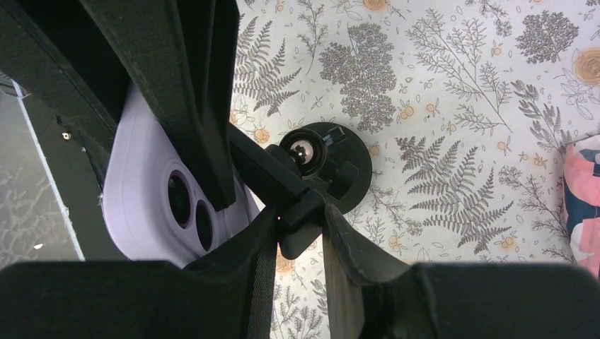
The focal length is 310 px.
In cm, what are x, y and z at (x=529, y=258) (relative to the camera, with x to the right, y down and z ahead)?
(24.9, 9.4, 33.2)

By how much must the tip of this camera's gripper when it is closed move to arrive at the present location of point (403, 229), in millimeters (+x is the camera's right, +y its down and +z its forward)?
(117, 46, 202)

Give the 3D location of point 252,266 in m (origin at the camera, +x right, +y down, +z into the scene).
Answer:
(-0.012, 0.023, 0.075)

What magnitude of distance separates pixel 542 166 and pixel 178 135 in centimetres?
38.7

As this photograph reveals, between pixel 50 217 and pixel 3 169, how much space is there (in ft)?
0.331

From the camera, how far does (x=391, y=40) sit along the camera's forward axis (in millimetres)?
359

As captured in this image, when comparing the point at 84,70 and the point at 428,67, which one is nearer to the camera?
the point at 84,70

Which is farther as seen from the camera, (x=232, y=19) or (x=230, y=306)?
(x=232, y=19)

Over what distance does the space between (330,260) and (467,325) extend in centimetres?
8.1

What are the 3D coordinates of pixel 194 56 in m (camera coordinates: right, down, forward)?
(-0.033, -0.036, 0.093)

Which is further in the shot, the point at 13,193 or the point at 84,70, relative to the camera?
the point at 13,193

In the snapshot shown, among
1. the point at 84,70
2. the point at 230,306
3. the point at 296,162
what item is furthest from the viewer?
the point at 296,162

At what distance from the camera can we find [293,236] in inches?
5.21

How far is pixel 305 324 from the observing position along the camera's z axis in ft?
1.190

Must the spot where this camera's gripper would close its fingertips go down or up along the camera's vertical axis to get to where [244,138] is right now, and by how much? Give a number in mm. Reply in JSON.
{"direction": "up", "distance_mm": 35}

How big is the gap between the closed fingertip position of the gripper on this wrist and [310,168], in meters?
0.030

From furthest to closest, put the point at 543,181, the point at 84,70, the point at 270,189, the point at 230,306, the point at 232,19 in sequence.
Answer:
the point at 543,181 → the point at 270,189 → the point at 232,19 → the point at 84,70 → the point at 230,306

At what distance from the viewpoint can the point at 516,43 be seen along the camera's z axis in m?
0.341

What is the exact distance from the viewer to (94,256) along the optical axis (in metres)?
0.398

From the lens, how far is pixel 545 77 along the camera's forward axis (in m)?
0.336

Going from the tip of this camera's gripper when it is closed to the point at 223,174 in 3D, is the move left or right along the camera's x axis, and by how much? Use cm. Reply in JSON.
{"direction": "left", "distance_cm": 2.7}

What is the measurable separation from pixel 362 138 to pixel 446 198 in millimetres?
117

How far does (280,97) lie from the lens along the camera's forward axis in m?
0.375

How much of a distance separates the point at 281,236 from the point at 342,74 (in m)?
0.281

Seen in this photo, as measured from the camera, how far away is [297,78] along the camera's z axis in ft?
1.224

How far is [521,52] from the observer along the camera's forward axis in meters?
0.340

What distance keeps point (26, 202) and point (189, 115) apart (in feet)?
1.585
